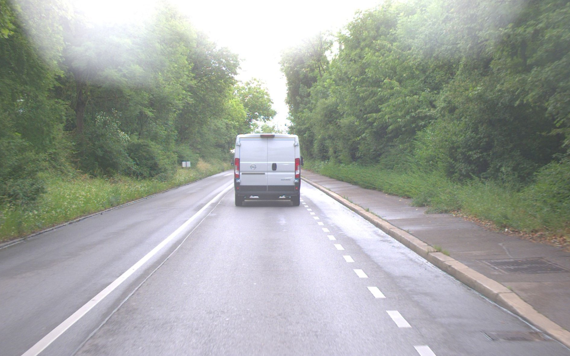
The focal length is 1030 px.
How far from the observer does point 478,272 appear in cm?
1344

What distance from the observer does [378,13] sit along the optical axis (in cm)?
4186

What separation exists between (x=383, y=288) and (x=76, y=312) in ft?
13.3

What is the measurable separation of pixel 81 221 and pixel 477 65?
13.5 metres

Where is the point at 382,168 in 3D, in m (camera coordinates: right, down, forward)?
(4.30, -0.39, 45.40)

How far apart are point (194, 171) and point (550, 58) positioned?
58.8 meters

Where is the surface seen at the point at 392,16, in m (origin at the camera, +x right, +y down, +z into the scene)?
(4.37, -6.55, 41.99)

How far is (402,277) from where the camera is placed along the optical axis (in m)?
13.9

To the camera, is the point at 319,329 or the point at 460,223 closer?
the point at 319,329

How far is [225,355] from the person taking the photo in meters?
8.30

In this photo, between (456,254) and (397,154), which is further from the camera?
(397,154)

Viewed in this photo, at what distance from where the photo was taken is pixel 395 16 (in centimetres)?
4180

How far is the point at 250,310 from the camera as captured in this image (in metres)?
10.6

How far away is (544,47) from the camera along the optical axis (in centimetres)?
1744

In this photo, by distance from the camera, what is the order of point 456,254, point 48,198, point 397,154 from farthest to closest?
point 397,154 → point 48,198 → point 456,254

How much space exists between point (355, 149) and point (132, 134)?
14.1 m

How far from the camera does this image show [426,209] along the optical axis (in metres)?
26.4

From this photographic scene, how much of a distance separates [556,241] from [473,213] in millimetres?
7160

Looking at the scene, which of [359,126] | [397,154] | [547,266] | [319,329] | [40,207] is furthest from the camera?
[359,126]

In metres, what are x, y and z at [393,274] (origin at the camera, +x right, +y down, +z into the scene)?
(1.51, 1.33, 14.31)

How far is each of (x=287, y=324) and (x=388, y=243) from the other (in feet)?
30.5

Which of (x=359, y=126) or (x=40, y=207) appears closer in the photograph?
(x=40, y=207)

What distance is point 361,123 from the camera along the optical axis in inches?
2028
